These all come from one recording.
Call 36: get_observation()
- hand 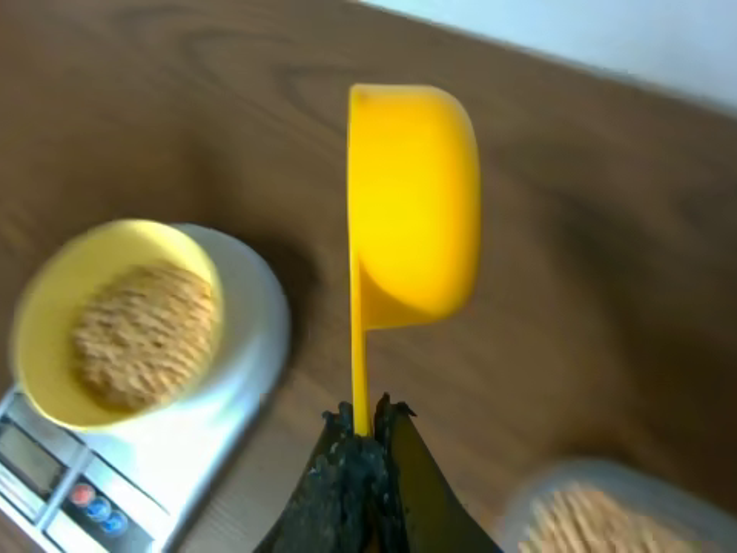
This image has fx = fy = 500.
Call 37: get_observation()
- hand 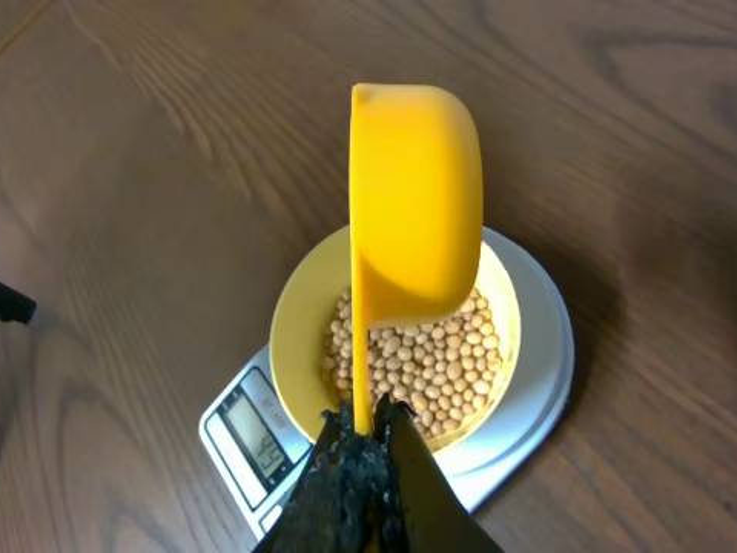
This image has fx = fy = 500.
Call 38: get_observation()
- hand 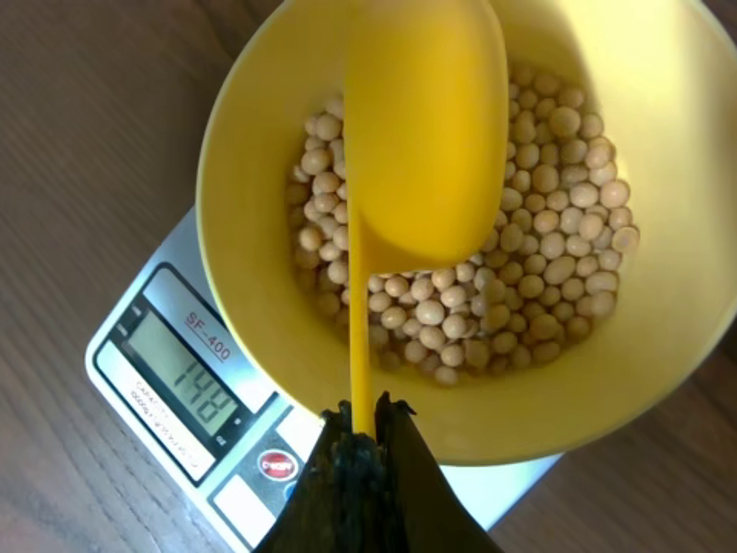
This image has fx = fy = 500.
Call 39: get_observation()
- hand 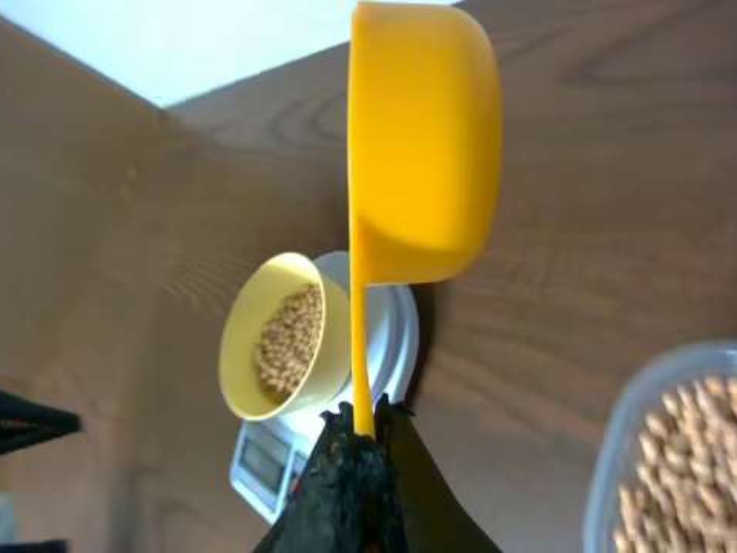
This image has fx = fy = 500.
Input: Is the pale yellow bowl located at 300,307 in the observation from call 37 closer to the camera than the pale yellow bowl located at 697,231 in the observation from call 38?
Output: no
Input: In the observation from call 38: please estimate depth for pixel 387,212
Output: 10.3 cm
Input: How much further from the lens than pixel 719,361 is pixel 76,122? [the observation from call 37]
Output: 29.9 cm
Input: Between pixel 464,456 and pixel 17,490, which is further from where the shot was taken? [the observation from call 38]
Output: pixel 17,490
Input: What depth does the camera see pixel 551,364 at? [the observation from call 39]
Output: 29.2 cm
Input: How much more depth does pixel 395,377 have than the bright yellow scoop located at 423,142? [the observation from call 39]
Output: 23.8 cm
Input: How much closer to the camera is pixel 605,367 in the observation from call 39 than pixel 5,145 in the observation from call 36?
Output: 16.6 cm
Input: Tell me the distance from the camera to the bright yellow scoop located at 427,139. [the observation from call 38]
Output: 10.3 cm
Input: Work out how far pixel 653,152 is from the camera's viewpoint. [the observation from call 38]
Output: 11.9 cm
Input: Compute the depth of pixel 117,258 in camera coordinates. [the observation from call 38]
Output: 21.4 cm
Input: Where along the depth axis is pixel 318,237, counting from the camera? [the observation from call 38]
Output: 14.1 cm
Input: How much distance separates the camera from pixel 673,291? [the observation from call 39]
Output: 26.3 cm
